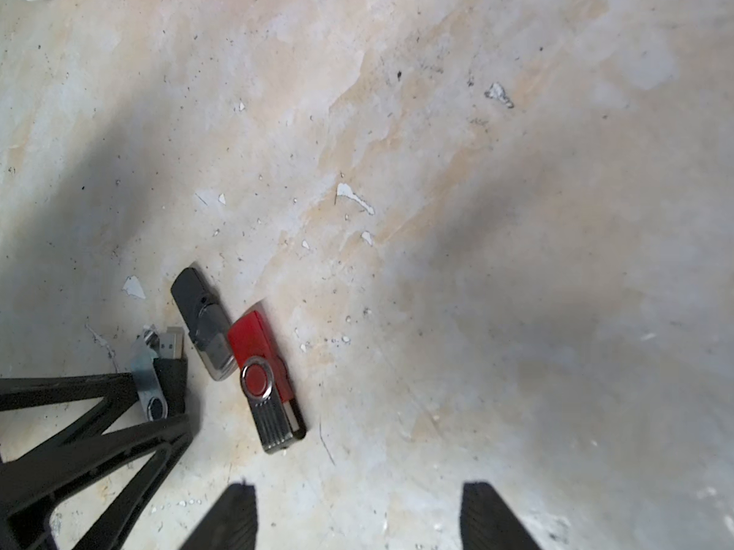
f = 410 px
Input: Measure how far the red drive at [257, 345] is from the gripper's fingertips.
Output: I'd put it at 9.6 centimetres.
